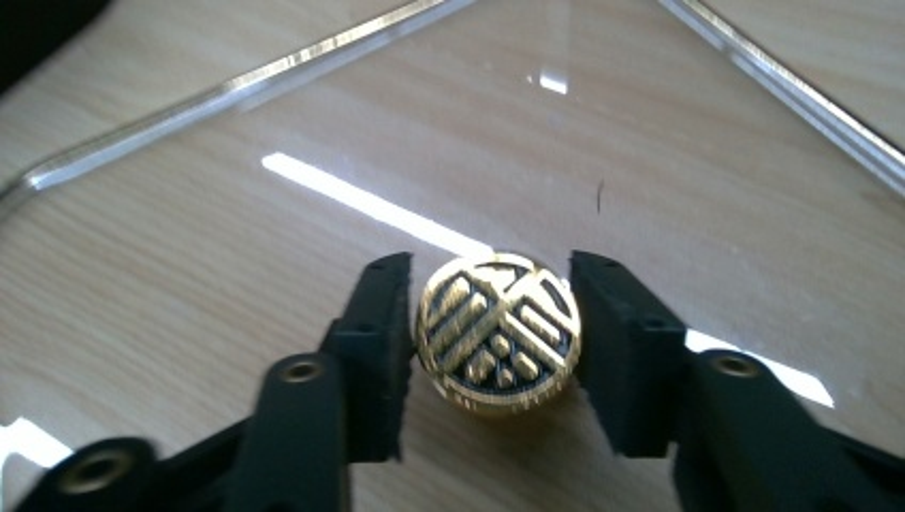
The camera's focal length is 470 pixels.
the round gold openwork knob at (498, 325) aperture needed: 2.8 cm
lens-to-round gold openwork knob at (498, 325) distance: 7.9 cm
